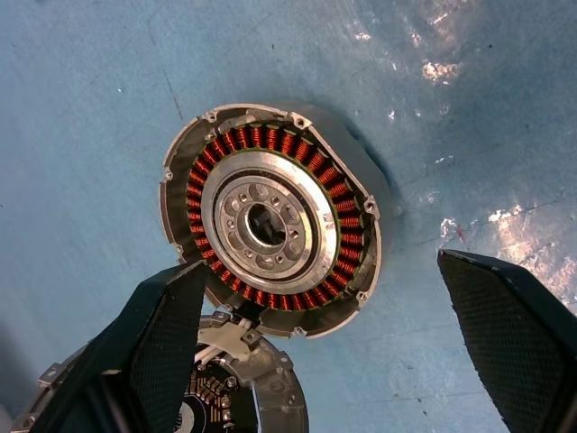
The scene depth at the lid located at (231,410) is 0.137 m.
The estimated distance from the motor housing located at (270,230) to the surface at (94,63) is 0.139 m.
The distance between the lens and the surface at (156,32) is 0.163 m.
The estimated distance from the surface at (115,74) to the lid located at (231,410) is 0.173 m.
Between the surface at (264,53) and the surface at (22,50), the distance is 0.159 m.
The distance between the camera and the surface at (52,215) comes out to 0.267 m.
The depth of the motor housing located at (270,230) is 0.142 m.
